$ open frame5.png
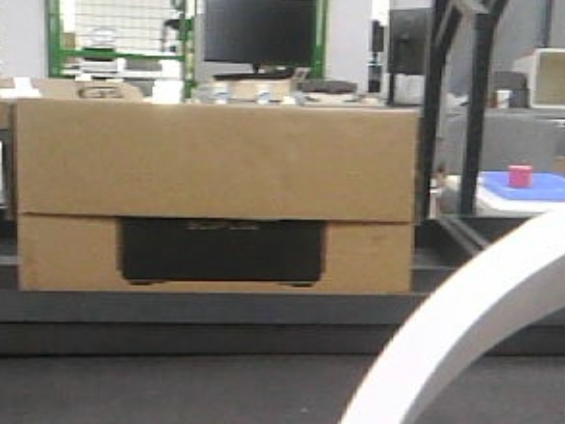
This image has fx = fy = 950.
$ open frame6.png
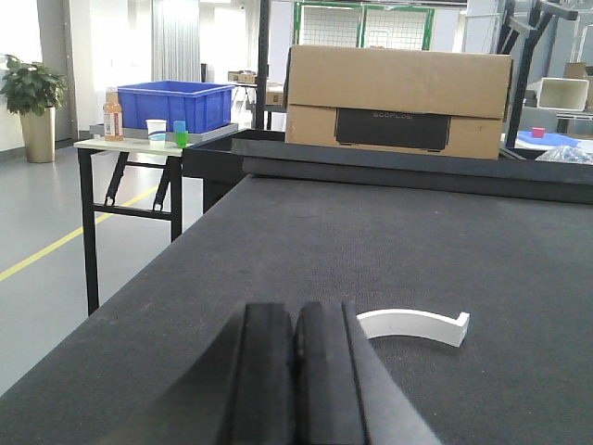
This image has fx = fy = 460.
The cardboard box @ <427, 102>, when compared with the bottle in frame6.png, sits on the right.
